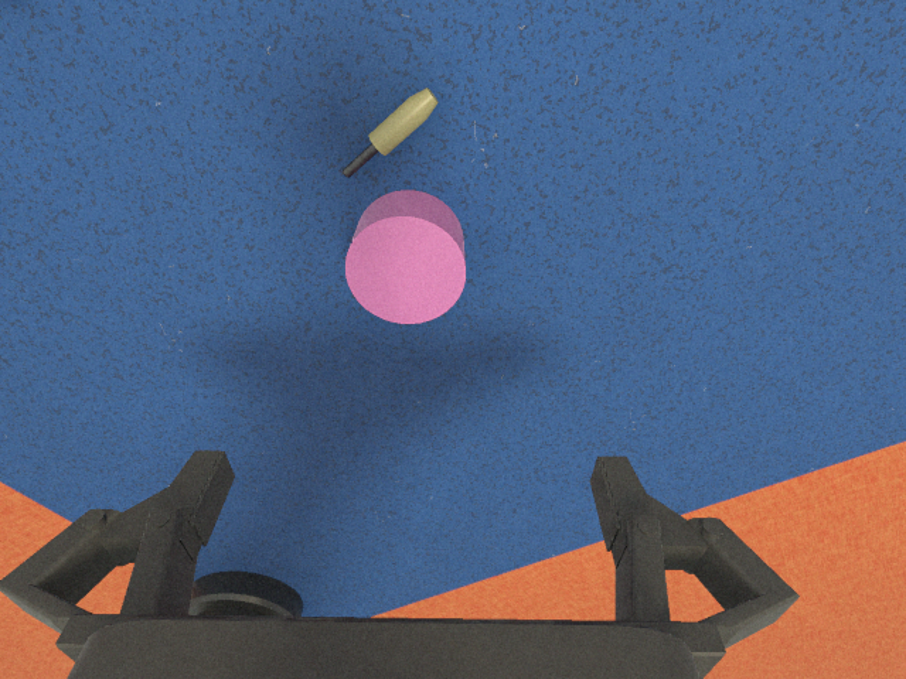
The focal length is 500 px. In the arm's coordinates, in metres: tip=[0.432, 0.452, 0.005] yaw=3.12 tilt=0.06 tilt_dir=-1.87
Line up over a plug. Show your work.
Plug: pixel (395, 128)
Going straight down, the gripper lands at: (423, 303)
Error right in the image ≈ -0.009 m
Error up in the image ≈ 0.064 m
Image right, in the arm's axes = (cos(yaw), sin(yaw)) = (cos(3.12), sin(3.12)) = (-1.000, 0.022)
Image up, in the arm's axes = (-sin(yaw), cos(yaw)) = (-0.022, -1.000)
Move = error right × image right + error up × image up = -0.009 × (-1.000, 0.022) + 0.064 × (-0.022, -1.000) = (0.008, -0.064) m
New position = tip + move = (0.432, 0.452) + (0.008, -0.064) = (0.440, 0.388) m
Distance to move = √(0.008² + (-0.064)²) = 0.064 m
Lined up already (within 0.02 m)? 0.064 ≥ 0.02, so no
